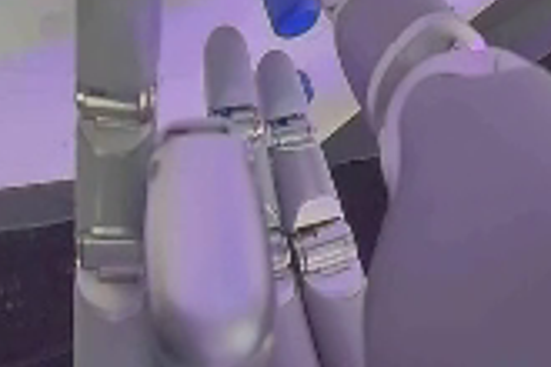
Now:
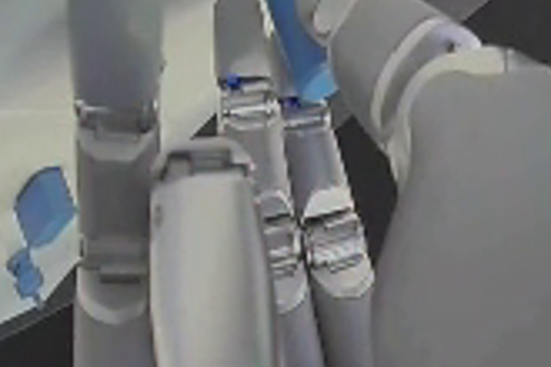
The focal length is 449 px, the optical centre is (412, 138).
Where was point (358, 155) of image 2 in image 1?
hidden
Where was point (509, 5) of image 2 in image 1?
out of view
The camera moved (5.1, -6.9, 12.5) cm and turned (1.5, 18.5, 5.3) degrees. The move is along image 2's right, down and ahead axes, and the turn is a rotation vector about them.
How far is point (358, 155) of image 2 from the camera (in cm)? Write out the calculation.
Same point in image 1: hidden, so can't triangulate
Depth ~ 71.5 cm
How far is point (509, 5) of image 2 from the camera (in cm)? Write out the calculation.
Same point in image 1: out of view, so can't triangulate
Depth ~ 65.6 cm
